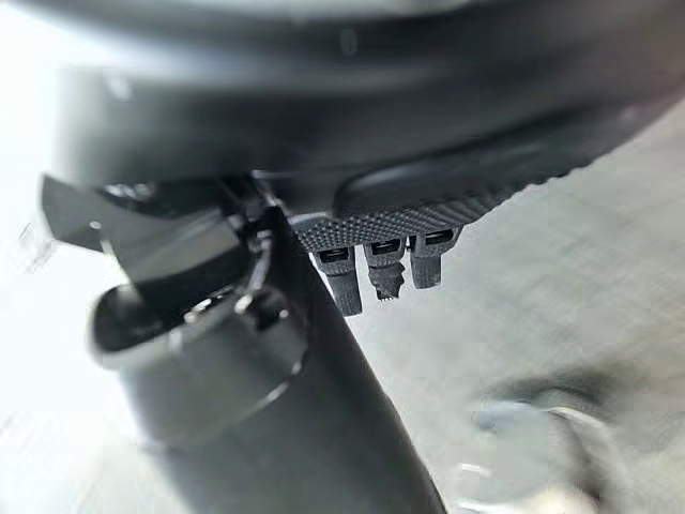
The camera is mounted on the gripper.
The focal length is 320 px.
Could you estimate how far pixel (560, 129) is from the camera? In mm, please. About 60 millimetres from the camera.
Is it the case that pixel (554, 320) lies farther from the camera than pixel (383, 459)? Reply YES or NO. YES
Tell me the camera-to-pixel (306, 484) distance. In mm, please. I'd say 63 millimetres.
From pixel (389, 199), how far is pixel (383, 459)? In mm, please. Somewhere around 61 millimetres.
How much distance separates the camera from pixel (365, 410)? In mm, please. I'd say 74 millimetres.
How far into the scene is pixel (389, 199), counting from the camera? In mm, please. Its depth is about 69 millimetres.
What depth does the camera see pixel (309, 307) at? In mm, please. I'd estimate 64 millimetres.
